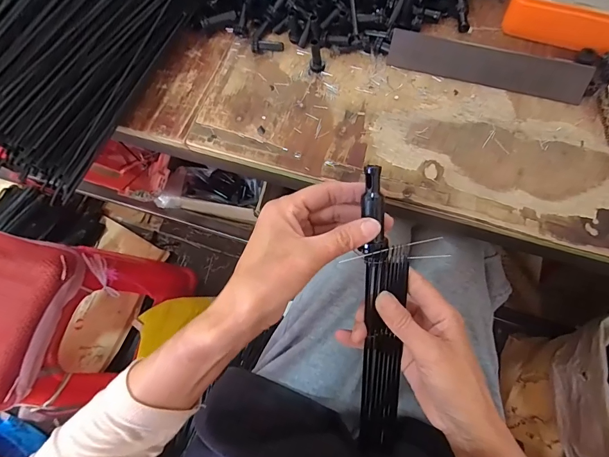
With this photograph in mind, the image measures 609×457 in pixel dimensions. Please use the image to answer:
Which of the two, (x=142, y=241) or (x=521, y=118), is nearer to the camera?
(x=521, y=118)

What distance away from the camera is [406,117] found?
0.397m

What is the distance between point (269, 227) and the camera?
0.272 metres

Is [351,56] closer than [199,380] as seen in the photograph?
No

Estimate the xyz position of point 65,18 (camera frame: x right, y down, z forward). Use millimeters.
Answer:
(-240, -214, 391)

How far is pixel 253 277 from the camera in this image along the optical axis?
0.254 meters

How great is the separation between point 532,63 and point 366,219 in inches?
11.33

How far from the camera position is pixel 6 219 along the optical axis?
115.9 centimetres

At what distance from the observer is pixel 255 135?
41.8cm

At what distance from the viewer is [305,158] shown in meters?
0.399

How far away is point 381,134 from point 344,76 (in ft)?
0.296

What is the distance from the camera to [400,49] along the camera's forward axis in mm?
408

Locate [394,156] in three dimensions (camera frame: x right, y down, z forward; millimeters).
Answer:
(99, -79, 384)

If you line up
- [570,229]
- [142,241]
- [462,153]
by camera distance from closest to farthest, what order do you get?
[570,229]
[462,153]
[142,241]

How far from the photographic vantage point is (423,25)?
0.428m

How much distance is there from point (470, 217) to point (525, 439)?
74.4cm

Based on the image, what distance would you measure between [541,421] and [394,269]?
72.2 centimetres

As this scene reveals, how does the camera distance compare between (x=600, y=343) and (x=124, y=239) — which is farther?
(x=124, y=239)

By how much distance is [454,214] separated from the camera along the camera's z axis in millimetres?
359

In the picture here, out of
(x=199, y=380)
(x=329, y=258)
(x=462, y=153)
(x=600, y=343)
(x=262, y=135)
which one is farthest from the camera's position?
(x=600, y=343)

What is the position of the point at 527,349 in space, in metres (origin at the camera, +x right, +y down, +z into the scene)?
(0.543, 0.294, 0.820)

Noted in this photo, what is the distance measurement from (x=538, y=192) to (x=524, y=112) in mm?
95

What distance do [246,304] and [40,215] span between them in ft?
3.834
